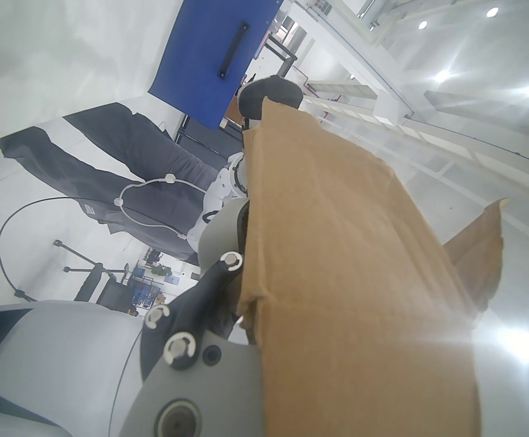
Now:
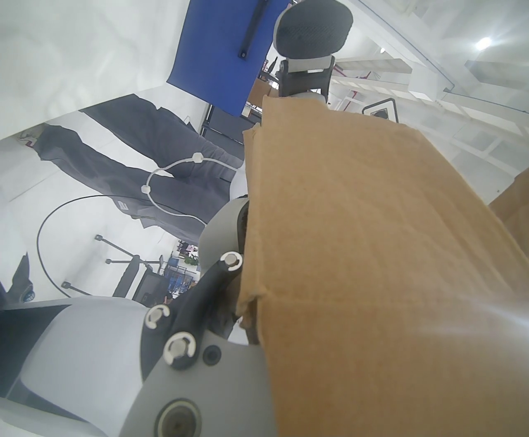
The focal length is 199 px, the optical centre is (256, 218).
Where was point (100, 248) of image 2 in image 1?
[58, 255]
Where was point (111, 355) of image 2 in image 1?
[79, 356]
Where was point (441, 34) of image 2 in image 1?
[405, 65]
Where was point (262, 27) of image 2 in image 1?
[240, 53]
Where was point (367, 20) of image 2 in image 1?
[340, 48]
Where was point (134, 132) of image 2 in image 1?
[108, 135]
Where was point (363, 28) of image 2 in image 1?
[336, 55]
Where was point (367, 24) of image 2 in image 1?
[339, 52]
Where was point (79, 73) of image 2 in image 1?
[68, 84]
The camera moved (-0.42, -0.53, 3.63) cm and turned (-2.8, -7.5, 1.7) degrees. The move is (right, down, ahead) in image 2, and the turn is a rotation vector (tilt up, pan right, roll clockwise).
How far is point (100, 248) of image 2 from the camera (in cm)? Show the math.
Match in image 1: (58, 255)
Lens distortion: too large to triangulate
Estimated depth ~ 195.3 cm
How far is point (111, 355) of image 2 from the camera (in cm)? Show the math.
Match in image 1: (79, 356)
Lens distortion: too large to triangulate
Estimated depth ~ 28.7 cm
